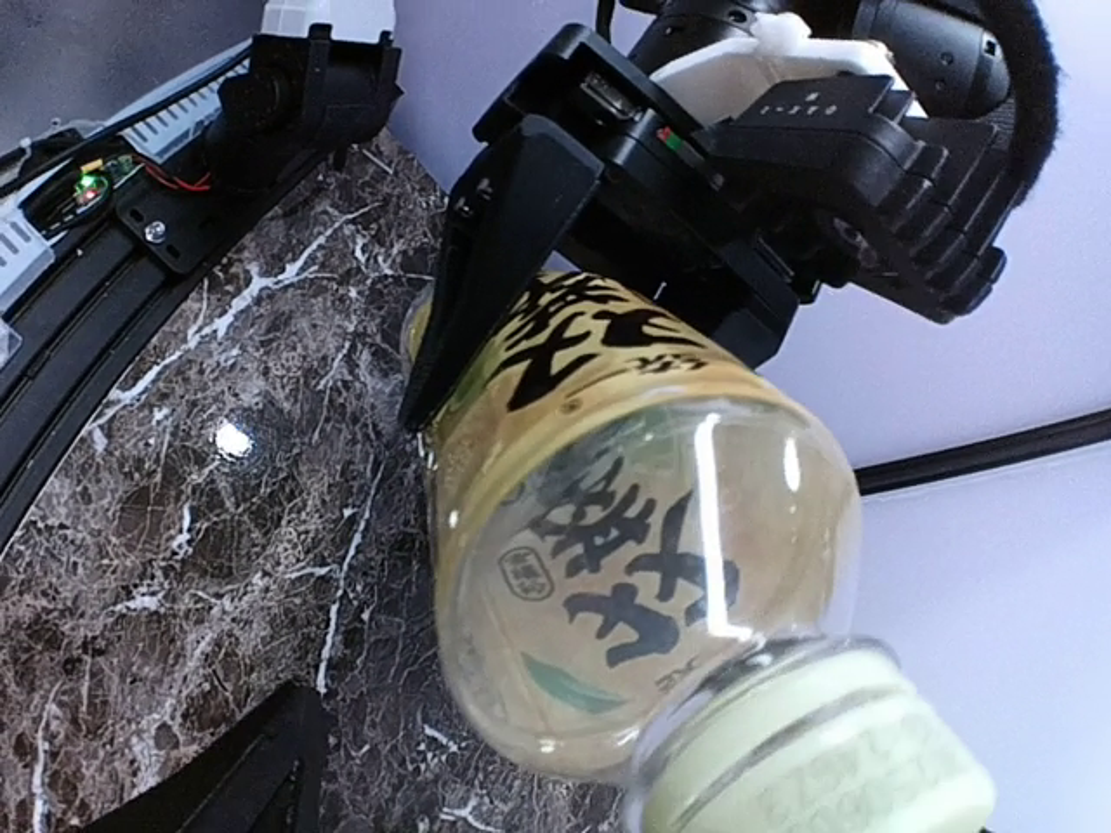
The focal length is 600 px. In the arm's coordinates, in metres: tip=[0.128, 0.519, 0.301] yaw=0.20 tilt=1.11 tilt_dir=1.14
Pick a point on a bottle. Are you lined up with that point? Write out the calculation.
Bottle: pixel (646, 519)
Spot straight below the gripper: (150, 630)
Gap right in the image ~ -0.025 m, ignoring height (the point only appears right of the landing spot because of the viewpoint)
Gap up in the image ~ 0.028 m
Image right, in the arm's axes = (cos(yaw), sin(yaw)) = (cos(0.20), sin(0.20)) = (0.980, 0.199)
Image up, in the arm's axes = (-sin(yaw), cos(yaw)) = (-0.199, 0.980)
Move = gap right * image right + gap up * image up = -0.025 * (0.980, 0.199) + 0.028 * (-0.199, 0.980) = (-0.030, 0.022) m
New position = tip + move = (0.128, 0.519) + (-0.030, 0.022) = (0.098, 0.541) m
Length of the move = sqrt((-0.030)**2 + 0.022**2) = 0.037 m
Lined up (within 0.02 m)? 0.037 >= 0.02, so no
